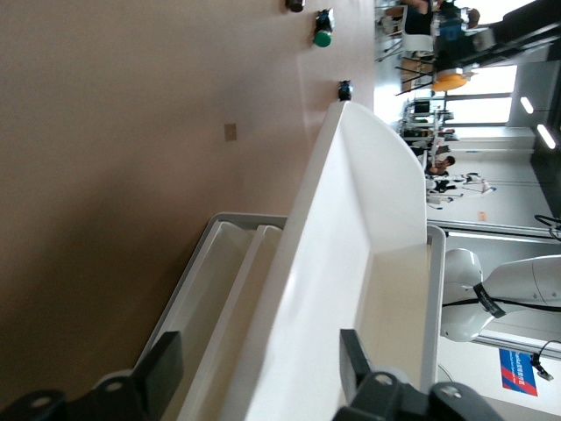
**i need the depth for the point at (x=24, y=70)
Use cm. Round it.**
25

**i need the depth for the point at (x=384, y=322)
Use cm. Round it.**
35

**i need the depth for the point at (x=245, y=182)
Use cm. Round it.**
54

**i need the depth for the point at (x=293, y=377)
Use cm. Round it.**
21

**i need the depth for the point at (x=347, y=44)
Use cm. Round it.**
101

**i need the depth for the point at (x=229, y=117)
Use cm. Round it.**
48

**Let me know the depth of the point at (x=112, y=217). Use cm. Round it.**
32

